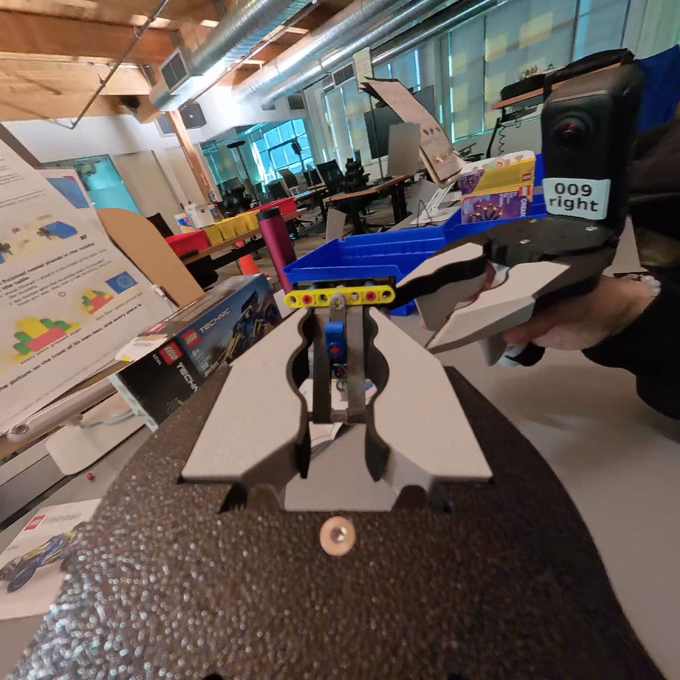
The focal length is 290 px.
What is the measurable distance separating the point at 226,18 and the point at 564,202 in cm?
532.8

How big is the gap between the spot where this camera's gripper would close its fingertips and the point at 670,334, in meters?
0.233

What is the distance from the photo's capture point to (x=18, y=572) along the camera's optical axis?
0.280 metres

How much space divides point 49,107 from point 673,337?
7682 millimetres

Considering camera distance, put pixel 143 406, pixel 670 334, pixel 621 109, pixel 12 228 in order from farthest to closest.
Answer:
pixel 12 228 → pixel 143 406 → pixel 670 334 → pixel 621 109

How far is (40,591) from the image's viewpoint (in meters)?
0.261

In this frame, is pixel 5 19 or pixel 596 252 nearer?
pixel 596 252

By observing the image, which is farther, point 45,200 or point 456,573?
point 45,200

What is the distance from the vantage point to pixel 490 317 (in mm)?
157

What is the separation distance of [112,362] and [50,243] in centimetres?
17.7

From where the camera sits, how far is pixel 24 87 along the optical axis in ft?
14.248

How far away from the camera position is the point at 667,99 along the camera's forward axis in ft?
6.425

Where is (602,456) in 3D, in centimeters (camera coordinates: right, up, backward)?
(21.9, -9.7, -23.8)

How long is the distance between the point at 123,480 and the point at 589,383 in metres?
0.389

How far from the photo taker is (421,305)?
8.70 inches

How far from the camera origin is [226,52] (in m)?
3.835

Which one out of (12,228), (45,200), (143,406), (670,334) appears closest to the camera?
(670,334)

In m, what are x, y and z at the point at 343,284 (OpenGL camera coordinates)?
(0.002, 0.029, -0.150)

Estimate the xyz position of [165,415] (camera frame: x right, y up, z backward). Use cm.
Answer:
(-20.1, -8.6, -32.8)

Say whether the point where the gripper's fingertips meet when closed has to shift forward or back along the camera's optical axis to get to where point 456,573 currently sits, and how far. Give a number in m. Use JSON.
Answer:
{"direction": "back", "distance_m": 0.107}

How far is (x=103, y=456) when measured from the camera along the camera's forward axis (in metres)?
0.405

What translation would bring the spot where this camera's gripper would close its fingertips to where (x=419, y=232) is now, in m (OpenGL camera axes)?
(0.171, 0.219, -0.464)

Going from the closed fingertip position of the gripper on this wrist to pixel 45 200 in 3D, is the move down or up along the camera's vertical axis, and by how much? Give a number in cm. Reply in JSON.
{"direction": "up", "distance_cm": 17.5}

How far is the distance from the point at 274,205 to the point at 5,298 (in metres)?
2.032

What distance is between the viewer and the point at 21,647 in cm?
22.9

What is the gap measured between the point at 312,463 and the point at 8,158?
1.857 feet
